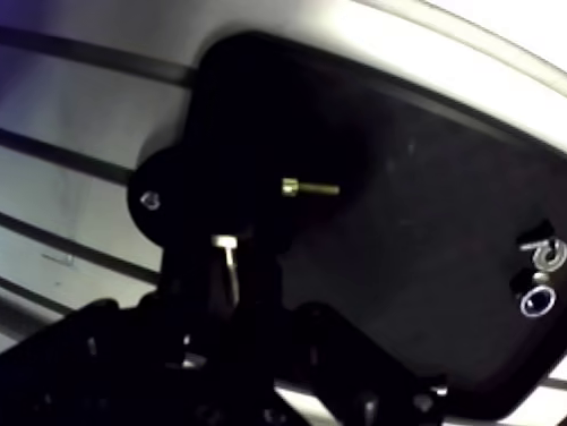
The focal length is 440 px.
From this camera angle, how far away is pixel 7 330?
230 mm

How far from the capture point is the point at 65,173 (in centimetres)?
18.3

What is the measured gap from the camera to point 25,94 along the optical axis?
0.546ft

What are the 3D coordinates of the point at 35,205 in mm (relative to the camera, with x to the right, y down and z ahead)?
(-125, -4, 194)

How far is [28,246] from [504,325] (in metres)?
0.253

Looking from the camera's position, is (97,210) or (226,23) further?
(97,210)

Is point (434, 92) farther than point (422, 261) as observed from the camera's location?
No

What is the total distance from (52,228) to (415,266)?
0.177 metres

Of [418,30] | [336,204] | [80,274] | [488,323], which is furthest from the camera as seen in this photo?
[80,274]

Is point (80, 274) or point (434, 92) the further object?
point (80, 274)

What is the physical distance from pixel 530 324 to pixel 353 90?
0.146 m

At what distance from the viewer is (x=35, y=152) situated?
0.597ft

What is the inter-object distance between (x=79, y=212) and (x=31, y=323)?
10.5 centimetres

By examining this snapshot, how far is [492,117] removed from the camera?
14.7 centimetres

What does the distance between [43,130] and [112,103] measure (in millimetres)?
41

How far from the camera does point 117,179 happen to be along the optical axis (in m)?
0.184

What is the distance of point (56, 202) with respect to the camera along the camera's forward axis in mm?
191

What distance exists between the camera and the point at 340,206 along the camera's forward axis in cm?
17.0

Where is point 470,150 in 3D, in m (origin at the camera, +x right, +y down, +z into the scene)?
(0.070, -0.024, 0.153)

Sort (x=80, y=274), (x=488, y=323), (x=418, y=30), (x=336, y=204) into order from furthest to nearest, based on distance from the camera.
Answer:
(x=80, y=274)
(x=488, y=323)
(x=336, y=204)
(x=418, y=30)

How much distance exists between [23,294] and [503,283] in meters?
0.267

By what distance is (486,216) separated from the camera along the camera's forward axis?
0.164m

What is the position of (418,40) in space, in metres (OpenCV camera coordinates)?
(0.047, -0.061, 0.139)
